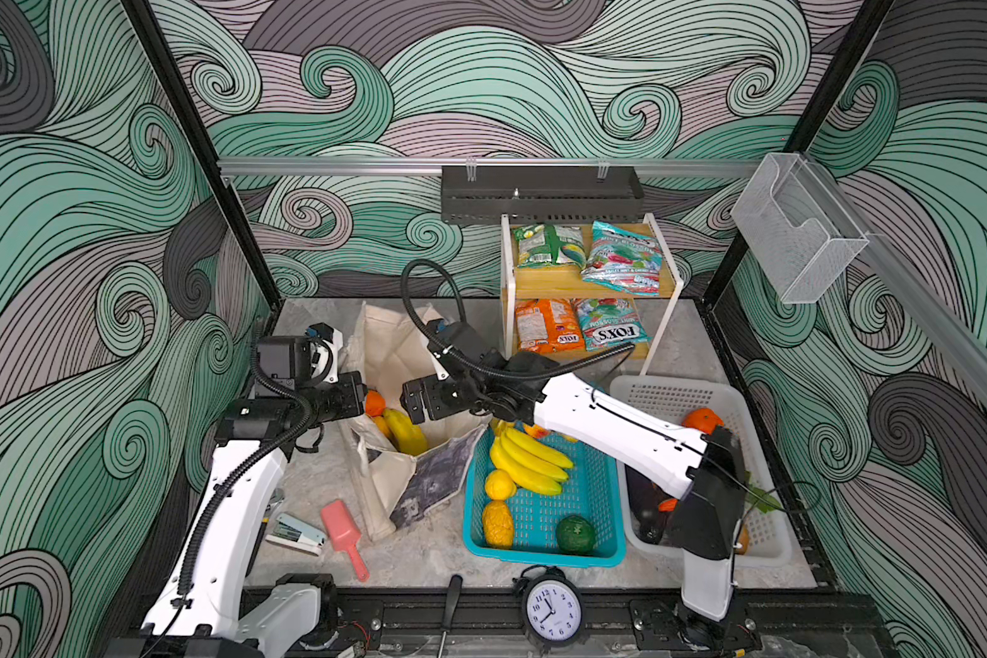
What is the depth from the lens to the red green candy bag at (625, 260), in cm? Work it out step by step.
Edges: (591, 252), (659, 267)
Physical size ≈ 11.6 cm
Size in pixels = √((659 − 591)² + (267 − 252)²) = 70 px
Focal length ≈ 460 px
Depth = focal length × physical size / size in pixels = 460 × 11.6 / 70 = 76.2 cm
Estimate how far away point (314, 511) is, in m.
0.877
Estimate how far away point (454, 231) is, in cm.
112.8
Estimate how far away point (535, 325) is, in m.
0.934
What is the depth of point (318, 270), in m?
1.208
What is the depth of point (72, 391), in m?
0.650
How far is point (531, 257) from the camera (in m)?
0.778
